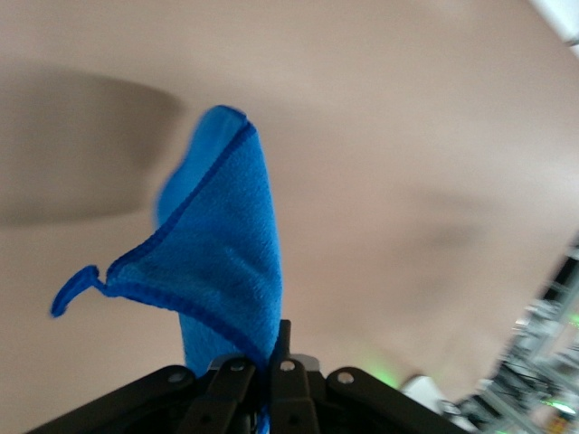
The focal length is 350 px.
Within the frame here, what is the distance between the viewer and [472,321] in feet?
3.63

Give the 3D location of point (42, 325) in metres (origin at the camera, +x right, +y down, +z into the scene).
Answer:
(-0.284, 0.118, 0.394)

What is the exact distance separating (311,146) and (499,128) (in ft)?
1.56

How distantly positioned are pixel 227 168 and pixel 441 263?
0.78m

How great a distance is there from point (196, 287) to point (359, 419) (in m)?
0.07

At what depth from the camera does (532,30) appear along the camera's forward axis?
2.113 ft

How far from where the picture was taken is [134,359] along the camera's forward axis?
0.48m

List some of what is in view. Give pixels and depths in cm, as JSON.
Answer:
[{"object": "towel", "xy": [222, 262], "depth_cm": 14.1}]

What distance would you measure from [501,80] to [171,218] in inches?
28.51

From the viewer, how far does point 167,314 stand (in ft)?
1.57

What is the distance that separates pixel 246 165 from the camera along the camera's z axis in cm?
16.3

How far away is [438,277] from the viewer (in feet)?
2.80

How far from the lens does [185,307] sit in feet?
0.42

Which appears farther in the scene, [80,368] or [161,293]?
[80,368]

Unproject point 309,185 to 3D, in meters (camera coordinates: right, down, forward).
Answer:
(0.026, -0.051, 0.516)

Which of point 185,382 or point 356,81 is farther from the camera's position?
point 356,81

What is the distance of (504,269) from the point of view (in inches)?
42.16

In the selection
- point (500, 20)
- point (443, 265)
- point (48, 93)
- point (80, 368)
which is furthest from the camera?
point (443, 265)
